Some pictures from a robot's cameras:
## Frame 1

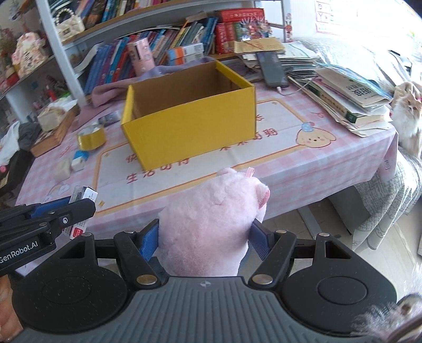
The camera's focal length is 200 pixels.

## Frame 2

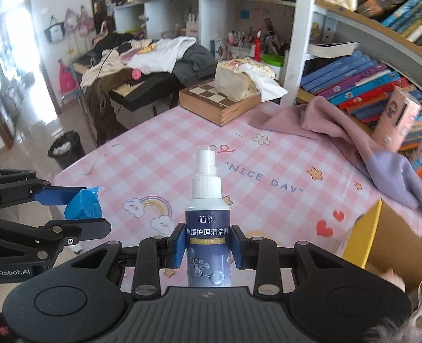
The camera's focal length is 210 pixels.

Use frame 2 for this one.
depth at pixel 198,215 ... 12.1 cm.
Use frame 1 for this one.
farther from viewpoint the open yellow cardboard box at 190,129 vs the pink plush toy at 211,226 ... The open yellow cardboard box.
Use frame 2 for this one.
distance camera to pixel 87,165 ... 39.1 cm.
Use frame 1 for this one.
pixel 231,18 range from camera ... 66.2 cm.
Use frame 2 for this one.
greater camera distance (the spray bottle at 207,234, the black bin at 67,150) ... The black bin.
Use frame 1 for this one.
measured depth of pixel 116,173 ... 40.1 cm.
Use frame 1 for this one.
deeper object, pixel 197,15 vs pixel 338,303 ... Pixel 197,15.
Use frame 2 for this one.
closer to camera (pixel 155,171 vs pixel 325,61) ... Pixel 155,171.
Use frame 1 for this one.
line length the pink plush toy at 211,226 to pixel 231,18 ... 91.9 cm.
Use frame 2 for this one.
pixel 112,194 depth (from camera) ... 34.5 cm.
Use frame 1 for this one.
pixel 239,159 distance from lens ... 36.9 cm.
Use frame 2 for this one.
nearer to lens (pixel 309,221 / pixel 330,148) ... Pixel 309,221.
